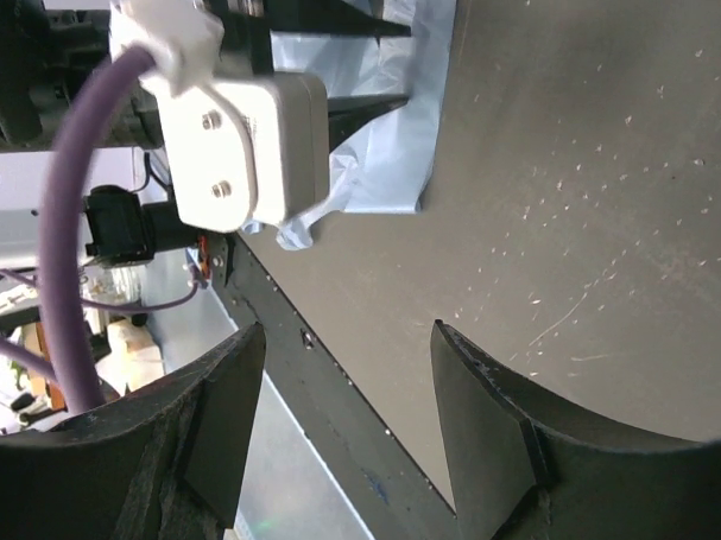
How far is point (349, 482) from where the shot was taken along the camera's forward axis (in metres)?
0.43

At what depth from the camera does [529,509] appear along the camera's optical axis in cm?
6.9

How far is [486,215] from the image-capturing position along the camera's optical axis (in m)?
0.25

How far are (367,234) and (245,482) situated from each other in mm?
515

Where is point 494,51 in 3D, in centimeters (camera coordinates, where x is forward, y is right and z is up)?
(22.7, 6.6, 10.7)

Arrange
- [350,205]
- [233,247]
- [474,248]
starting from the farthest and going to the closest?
[233,247]
[350,205]
[474,248]

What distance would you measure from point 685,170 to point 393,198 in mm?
164

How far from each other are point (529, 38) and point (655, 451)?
0.21 m

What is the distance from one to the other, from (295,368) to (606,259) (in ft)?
1.10

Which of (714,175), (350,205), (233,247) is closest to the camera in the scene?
(714,175)

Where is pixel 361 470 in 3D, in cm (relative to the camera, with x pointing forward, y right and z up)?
(40.9, 0.1, -17.7)

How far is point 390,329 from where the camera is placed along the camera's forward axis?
1.121 ft

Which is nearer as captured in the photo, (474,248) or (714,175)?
(714,175)

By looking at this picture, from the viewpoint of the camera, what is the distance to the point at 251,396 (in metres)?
0.13

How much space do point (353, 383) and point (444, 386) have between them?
277mm

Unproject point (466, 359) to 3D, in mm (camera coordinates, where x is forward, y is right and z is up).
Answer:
(110, 25, -21)

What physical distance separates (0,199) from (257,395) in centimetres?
80.7

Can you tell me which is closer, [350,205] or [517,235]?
[517,235]

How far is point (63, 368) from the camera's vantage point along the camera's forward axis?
10.7 centimetres

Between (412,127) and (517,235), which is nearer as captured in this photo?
(517,235)

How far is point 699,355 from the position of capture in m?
0.18

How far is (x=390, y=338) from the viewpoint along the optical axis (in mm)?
344

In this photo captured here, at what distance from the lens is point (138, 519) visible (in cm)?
6.3
